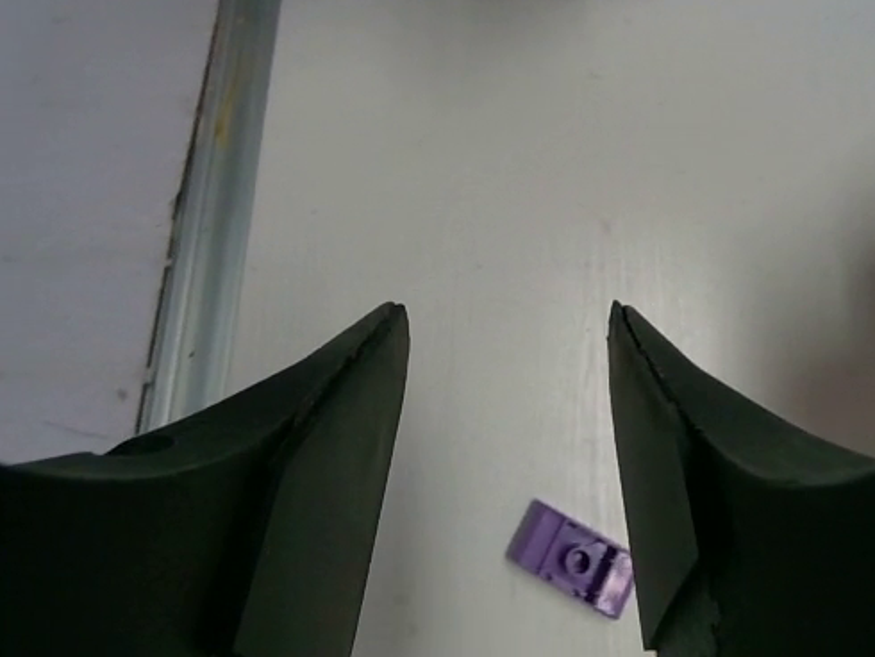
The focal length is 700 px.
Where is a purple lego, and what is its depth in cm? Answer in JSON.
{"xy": [554, 547], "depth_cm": 34.0}
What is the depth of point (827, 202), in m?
0.43
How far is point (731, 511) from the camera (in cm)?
6.3
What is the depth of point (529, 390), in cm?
38.4
